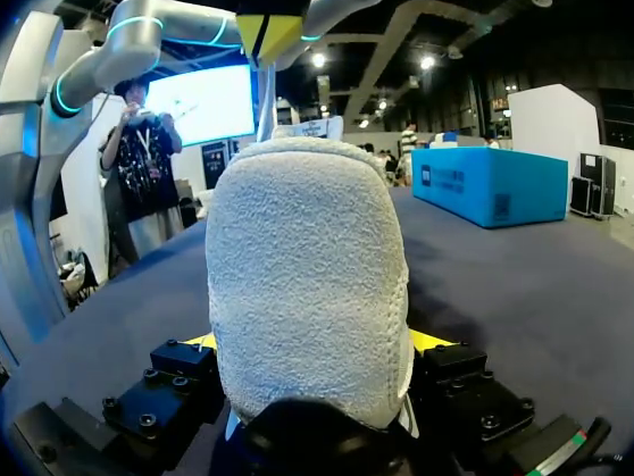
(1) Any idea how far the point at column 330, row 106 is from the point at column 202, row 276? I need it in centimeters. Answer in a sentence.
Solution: From the point at column 330, row 106 to the point at column 202, row 276 it is 712.3 cm.
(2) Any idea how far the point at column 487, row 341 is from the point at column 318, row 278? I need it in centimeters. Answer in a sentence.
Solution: From the point at column 487, row 341 to the point at column 318, row 278 it is 15.2 cm.
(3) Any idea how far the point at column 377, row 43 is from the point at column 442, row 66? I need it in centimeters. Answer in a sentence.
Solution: From the point at column 377, row 43 to the point at column 442, row 66 it is 219.2 cm.
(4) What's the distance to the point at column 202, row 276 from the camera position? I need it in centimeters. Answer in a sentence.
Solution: The point at column 202, row 276 has a depth from the camera of 28.2 cm.
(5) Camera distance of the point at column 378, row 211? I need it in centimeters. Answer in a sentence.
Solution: Along the camera's viewing axis, the point at column 378, row 211 is 6.1 cm out.
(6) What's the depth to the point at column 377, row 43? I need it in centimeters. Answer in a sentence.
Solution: Seen from the camera, the point at column 377, row 43 lies at a depth of 416.3 cm.
